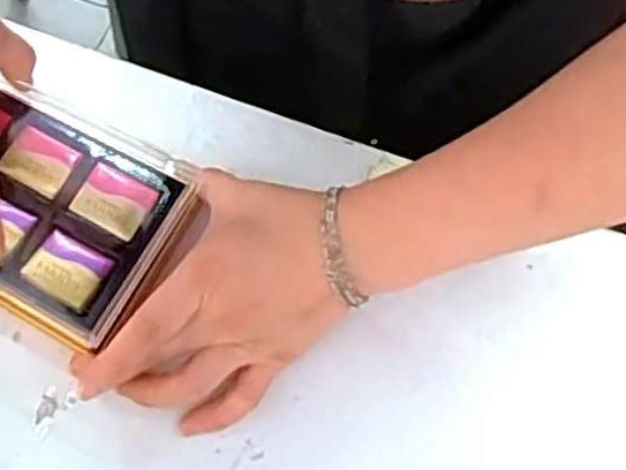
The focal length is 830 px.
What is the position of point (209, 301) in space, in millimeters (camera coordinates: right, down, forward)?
(-50, 31, 396)

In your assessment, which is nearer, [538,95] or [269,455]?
[538,95]

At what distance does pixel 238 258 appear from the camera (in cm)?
39.6

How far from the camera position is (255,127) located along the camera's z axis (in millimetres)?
494

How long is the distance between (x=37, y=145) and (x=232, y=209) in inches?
4.79

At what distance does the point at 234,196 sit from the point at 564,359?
0.630ft

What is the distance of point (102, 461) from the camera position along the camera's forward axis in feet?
1.38

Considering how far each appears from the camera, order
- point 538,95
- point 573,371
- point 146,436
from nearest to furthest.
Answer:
1. point 538,95
2. point 146,436
3. point 573,371

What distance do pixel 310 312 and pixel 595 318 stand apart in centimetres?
16.0

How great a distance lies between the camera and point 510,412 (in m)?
0.46

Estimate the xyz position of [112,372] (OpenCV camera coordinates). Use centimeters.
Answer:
(-9.4, 6.4, 38.9)

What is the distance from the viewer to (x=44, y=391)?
0.43m

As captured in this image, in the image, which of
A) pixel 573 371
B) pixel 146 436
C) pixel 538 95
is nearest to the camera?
pixel 538 95

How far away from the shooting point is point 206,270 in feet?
1.29

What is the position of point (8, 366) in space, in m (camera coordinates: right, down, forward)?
(-0.161, 0.070, 0.433)

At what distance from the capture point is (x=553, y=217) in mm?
355

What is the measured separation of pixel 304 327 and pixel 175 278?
0.228ft

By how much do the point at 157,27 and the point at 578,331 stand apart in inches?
13.46

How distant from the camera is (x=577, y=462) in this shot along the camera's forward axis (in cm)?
44.7

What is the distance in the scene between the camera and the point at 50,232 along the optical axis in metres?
0.43

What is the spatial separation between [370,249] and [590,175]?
99 millimetres

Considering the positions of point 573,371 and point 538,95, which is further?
point 573,371

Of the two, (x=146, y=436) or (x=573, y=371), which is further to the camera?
(x=573, y=371)
